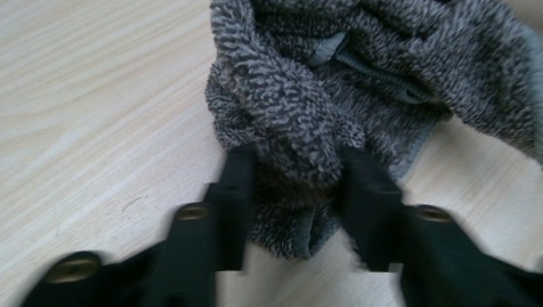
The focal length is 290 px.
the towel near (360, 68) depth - 0.110 m
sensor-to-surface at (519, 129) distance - 0.092 m
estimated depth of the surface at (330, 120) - 0.088 m
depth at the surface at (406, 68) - 0.098 m
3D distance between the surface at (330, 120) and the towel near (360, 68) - 0.035 m
